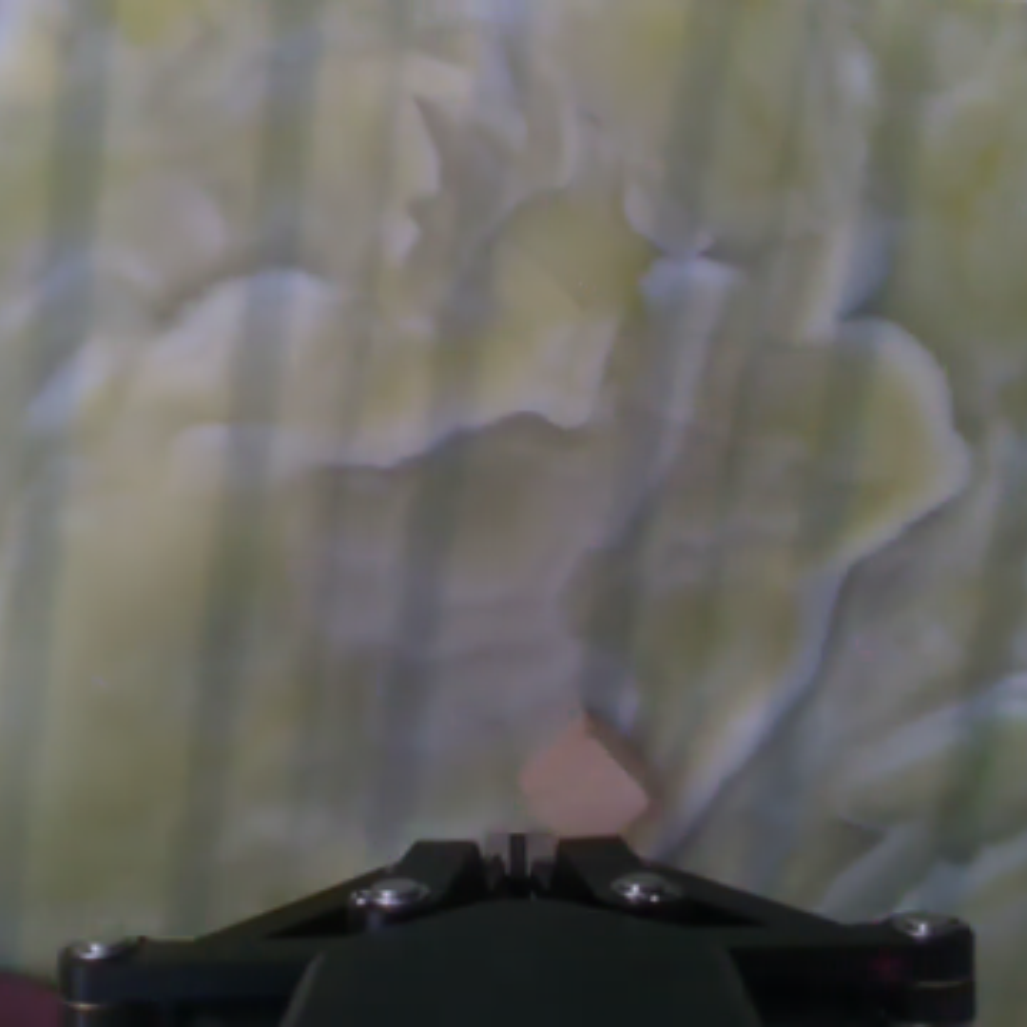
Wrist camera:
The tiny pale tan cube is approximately 2.4 cm in width.
